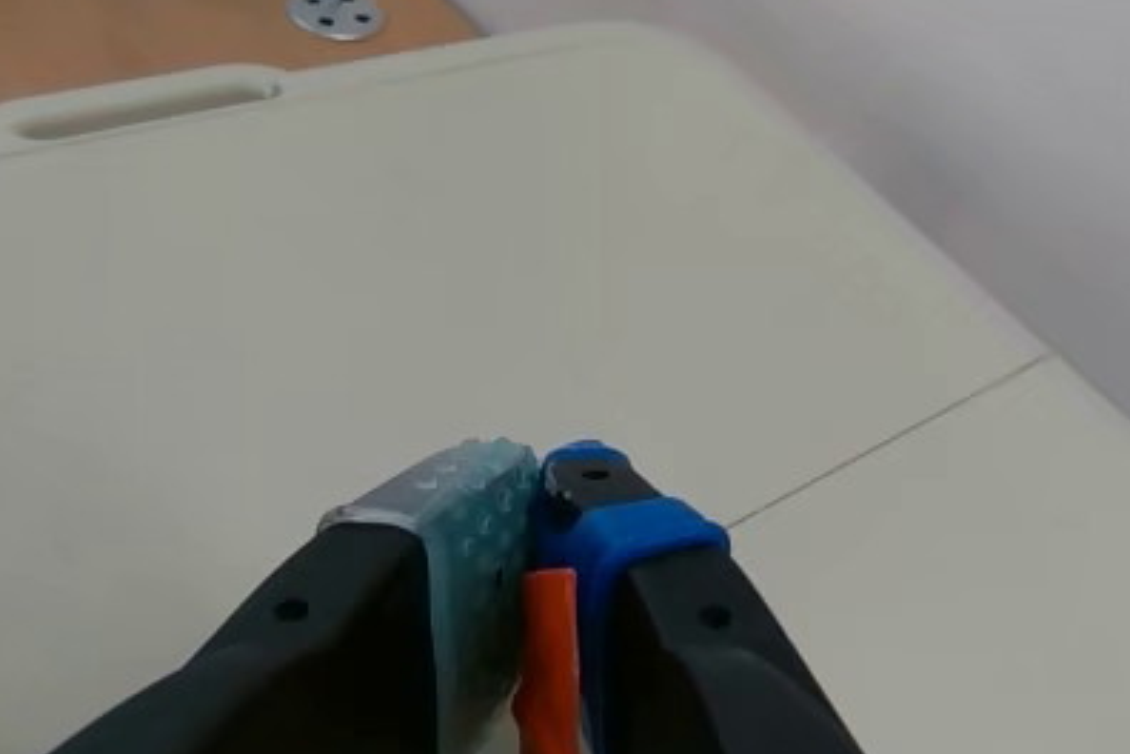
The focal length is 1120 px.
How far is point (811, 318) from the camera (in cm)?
44.8
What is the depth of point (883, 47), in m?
0.638
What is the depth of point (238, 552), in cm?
32.3
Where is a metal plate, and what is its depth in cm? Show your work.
Pixel: (321, 9)
Edge pixels: (289, 7), (385, 21)
Apparent span = sqrt((385 - 289)^2 + (21 - 7)^2) = 97 px
Physical span ≈ 7.4 cm
Distance = focal length * physical span / apparent span = 1120 * 7.4 / 97 = 85.4 cm
